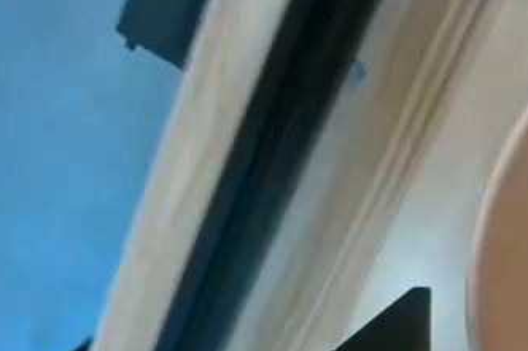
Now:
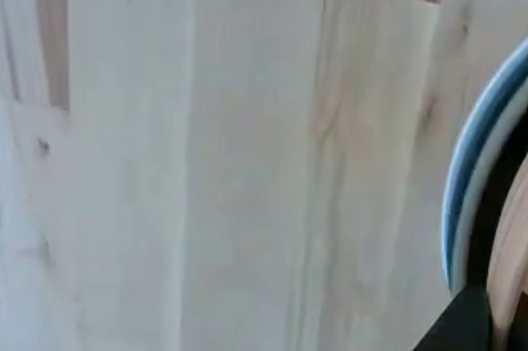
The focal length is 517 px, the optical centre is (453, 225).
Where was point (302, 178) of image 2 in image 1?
out of view
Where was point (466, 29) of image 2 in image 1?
out of view
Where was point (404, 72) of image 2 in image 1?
out of view
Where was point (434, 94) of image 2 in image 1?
out of view
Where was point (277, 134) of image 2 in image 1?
out of view
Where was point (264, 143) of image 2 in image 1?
out of view
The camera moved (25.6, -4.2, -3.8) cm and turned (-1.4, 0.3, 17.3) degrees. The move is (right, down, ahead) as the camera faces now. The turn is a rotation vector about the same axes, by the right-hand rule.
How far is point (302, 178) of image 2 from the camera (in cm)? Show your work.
Same point in image 1: out of view, so can't triangulate
Depth ≈ 22.1 cm
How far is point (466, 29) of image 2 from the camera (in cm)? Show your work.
Same point in image 1: out of view, so can't triangulate
Depth ≈ 20.8 cm
